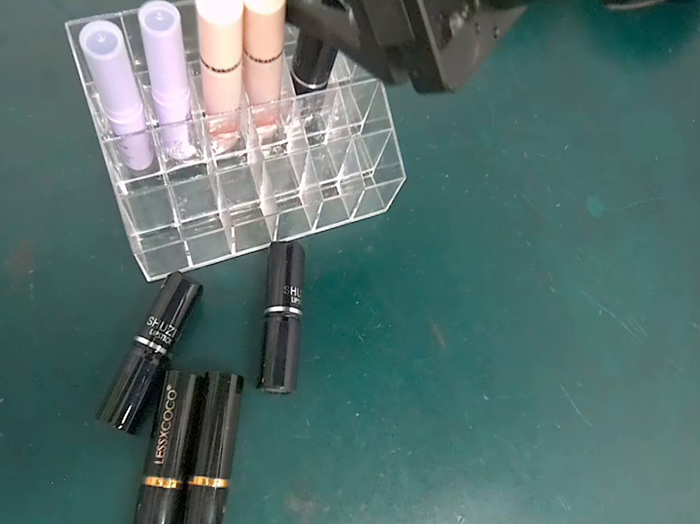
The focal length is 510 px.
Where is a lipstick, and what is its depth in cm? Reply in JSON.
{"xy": [288, 256], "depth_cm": 27.5}
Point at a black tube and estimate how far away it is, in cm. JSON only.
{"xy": [146, 361], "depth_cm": 24.8}
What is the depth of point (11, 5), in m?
0.31
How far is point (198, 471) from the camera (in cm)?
23.6
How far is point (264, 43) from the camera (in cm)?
19.2
